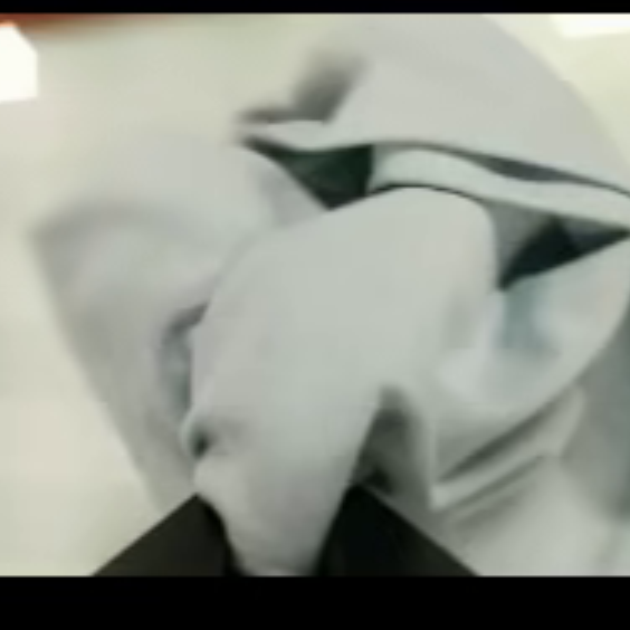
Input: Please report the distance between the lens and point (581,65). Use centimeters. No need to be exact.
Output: I'd estimate 34 centimeters.
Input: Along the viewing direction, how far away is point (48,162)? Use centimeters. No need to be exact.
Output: It's 37 centimeters away.
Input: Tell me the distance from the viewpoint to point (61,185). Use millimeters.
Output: It's 369 millimeters away.
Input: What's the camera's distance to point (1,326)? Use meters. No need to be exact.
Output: Estimated at 0.37 meters.
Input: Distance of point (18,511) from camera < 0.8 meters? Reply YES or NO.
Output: YES
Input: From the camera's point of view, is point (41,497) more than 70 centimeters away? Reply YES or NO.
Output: NO
